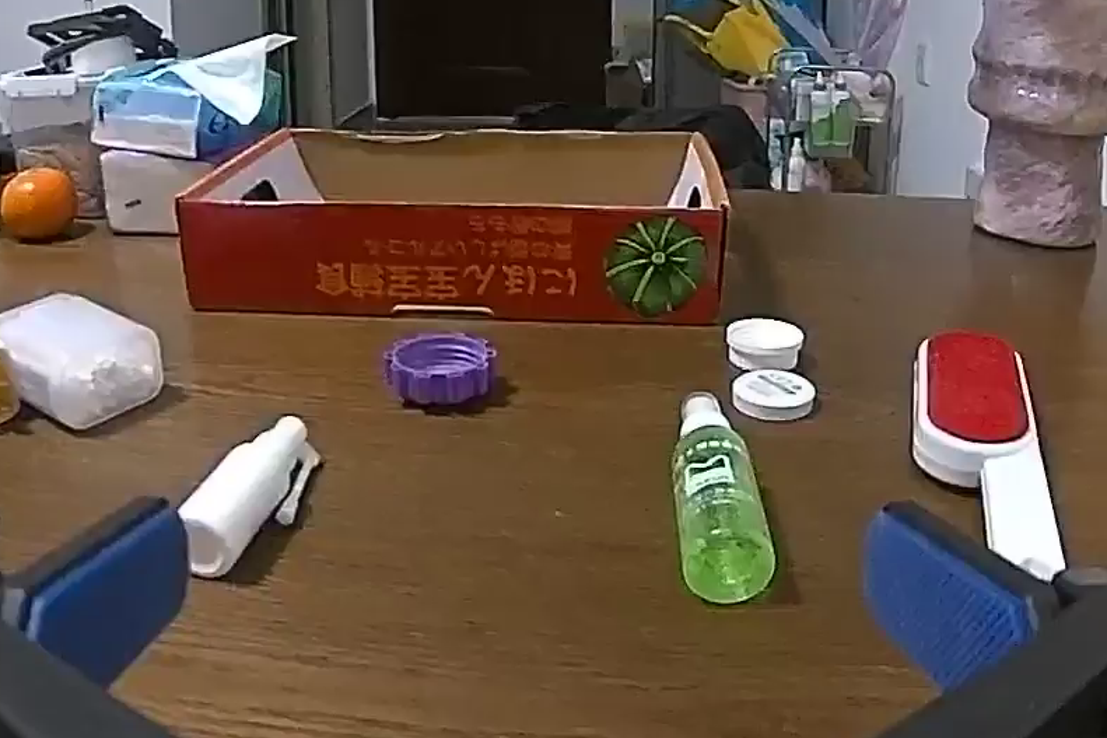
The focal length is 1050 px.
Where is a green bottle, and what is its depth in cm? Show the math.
Position in the image: (724, 506)
Opposite edges: (673, 503), (763, 494)
Apparent size = sqrt((763 - 673)^2 + (503 - 494)^2) = 90 px
True size: about 3.3 cm
Depth = focal length * true size / apparent size = 1050 * 3.3 / 90 = 38.5 cm
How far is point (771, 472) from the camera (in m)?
0.441
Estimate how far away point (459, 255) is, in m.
0.601
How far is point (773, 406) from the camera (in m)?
0.486
